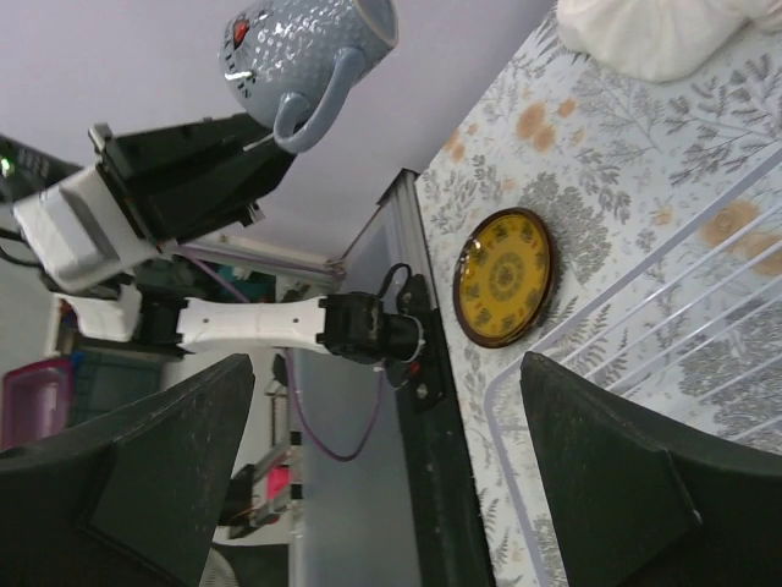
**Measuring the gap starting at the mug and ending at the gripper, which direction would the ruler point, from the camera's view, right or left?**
Right.

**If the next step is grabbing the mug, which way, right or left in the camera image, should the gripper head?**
Left.

